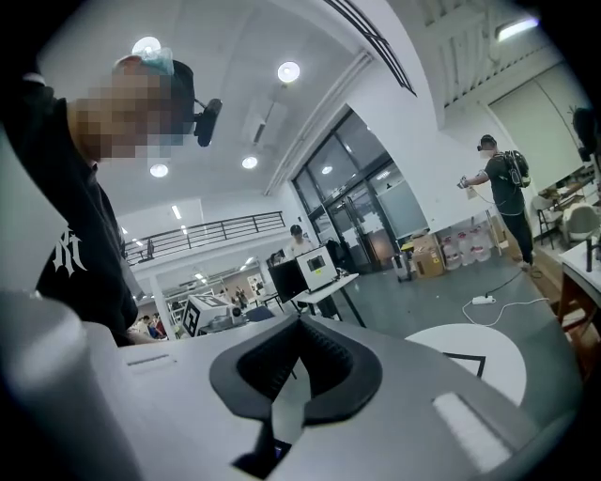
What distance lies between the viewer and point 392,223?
3233 millimetres

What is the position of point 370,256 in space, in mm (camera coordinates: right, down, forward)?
(2045, 334, 3944)

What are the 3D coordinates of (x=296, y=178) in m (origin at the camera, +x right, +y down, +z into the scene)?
(-0.192, -2.712, 5.568)

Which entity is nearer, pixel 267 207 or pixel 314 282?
pixel 314 282

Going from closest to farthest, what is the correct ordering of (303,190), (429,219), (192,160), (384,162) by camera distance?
(429,219)
(384,162)
(192,160)
(303,190)

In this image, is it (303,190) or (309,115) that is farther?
(303,190)

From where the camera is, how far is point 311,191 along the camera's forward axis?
513.1 centimetres

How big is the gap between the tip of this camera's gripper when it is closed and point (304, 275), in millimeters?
1544

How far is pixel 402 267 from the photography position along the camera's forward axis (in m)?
2.381

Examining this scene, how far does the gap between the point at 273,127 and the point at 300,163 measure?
5.193 ft

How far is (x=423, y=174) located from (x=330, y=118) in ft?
9.425

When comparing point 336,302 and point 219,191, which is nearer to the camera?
point 336,302

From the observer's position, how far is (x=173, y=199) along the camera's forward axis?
4.042 metres

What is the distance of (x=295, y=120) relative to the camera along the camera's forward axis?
362.5cm

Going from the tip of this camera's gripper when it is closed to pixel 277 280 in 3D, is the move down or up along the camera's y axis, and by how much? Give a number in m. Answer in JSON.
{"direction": "down", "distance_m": 0.392}

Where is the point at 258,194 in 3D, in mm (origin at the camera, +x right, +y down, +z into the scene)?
(-1872, -2207, 5995)

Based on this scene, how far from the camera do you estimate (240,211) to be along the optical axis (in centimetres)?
533.4

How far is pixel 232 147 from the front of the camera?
3.795 metres

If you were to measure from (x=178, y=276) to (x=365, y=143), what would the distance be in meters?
7.055

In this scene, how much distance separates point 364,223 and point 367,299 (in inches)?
85.70

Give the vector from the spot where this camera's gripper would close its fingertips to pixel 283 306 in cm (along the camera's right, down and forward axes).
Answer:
(-57.1, 196.8, 430.0)

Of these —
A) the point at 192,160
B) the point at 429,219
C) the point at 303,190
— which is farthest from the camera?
the point at 303,190

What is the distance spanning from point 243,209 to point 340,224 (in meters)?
3.767

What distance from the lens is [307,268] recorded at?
64.81 inches

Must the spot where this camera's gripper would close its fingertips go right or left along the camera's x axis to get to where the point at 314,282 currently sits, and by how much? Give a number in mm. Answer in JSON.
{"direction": "right", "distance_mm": 161}

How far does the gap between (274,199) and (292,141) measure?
2.773 meters

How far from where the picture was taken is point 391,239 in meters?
3.330
